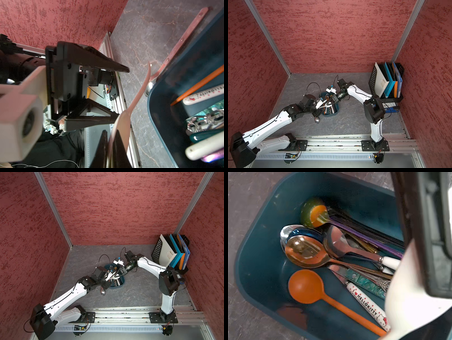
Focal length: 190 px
Would you say the spot at <360, 273> lies more than 50 cm from where the camera is? (yes/no) Answer: no
Depth to the spot at <337, 285>, please. (in cm) No need to be exact. Digits only. Answer: 26
Say whether the spot at <358, 194> is located less than 20 cm from the camera that shot this. (yes/no) Answer: no
Guess how far the dark teal storage box @ <249, 275> is from the lens. (in cm) No need to be exact. Digits only. Answer: 25
I want to know how far the spot at <337, 285> is from the dark teal storage box @ <249, 275>. (in cm) No need to be exact. Digits only. Answer: 10
